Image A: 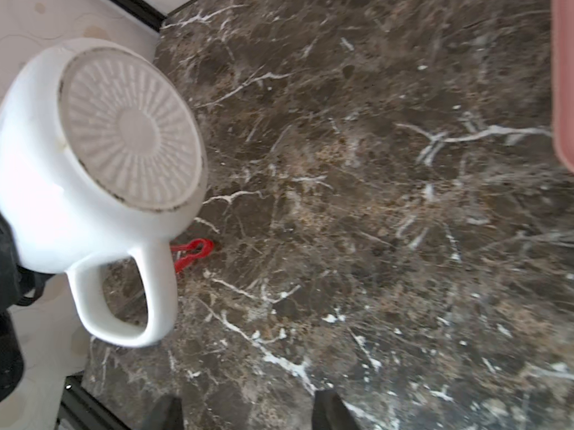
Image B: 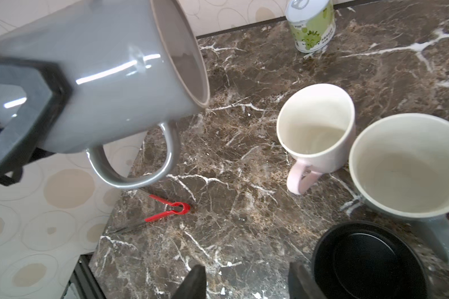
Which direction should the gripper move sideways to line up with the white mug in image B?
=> right
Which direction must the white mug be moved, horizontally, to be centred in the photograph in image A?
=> right
